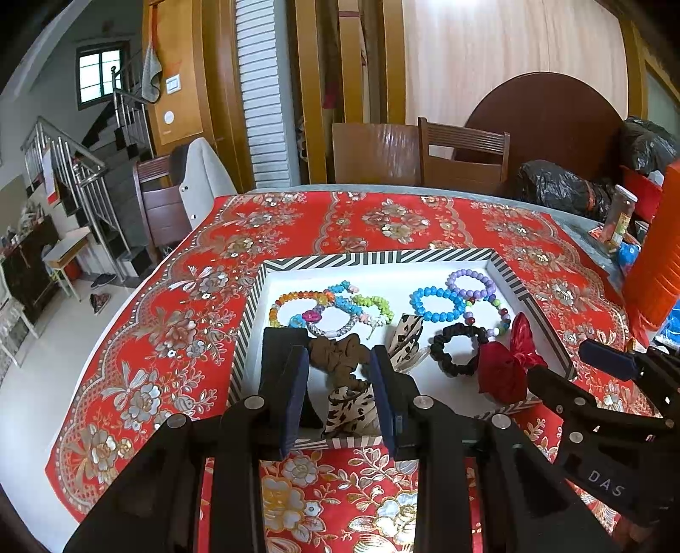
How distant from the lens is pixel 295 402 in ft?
0.282

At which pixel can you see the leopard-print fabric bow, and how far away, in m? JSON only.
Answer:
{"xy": [349, 408], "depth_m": 0.168}

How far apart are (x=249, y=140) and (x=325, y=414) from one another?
3.906 feet

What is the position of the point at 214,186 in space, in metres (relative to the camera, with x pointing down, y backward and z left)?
(-0.368, -0.844, 0.470)

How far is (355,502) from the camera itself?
0.490 ft

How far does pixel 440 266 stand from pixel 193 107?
3.889ft

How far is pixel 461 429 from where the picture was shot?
65mm

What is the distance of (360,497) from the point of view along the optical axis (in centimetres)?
15.2

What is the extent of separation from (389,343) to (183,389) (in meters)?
0.228

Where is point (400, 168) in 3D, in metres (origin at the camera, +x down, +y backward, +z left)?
(-0.463, -0.940, -0.234)

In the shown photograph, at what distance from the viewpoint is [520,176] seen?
2.334 ft

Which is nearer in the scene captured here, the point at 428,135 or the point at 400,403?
the point at 400,403

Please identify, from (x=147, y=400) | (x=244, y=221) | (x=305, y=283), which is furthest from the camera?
(x=244, y=221)

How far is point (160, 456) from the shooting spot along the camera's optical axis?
49mm

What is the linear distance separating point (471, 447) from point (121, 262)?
8.067 feet

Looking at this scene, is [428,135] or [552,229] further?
[428,135]

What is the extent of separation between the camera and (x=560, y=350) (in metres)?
0.198

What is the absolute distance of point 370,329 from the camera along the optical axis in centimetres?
28.1
